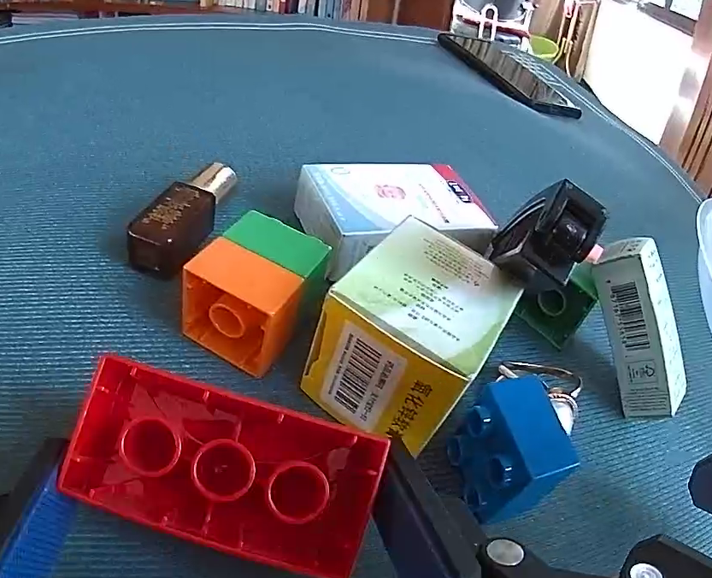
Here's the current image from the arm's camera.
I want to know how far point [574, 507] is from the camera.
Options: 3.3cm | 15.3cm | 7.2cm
15.3cm
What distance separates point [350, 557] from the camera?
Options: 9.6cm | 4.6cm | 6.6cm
9.6cm
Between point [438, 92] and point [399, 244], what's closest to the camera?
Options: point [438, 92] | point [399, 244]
point [399, 244]
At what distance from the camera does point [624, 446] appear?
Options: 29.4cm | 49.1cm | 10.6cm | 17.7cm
17.7cm
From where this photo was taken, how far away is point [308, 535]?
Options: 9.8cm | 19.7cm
9.8cm
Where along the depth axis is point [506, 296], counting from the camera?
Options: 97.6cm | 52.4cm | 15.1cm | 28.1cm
15.1cm
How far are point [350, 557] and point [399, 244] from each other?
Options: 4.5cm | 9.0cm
9.0cm
